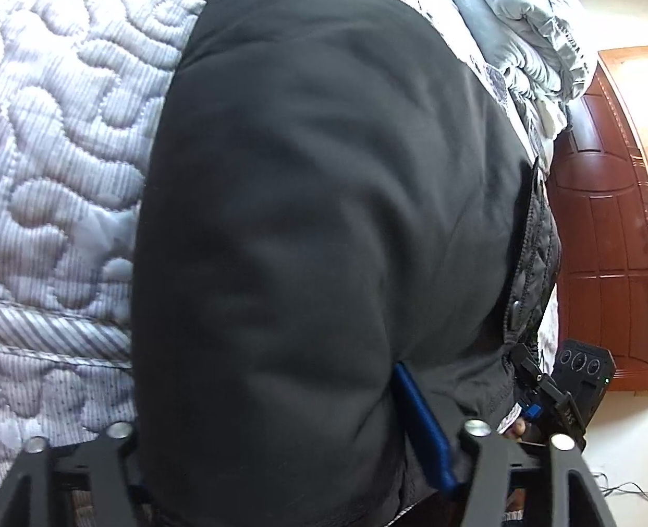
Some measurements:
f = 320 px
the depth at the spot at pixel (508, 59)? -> 59.7 cm
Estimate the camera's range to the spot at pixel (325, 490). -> 6.5 cm
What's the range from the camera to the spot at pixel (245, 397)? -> 5.9 cm
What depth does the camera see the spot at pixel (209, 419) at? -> 5.7 cm
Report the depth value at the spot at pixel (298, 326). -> 6.7 cm
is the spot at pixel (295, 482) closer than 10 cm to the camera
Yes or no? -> yes
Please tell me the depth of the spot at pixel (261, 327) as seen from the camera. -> 6.4 cm
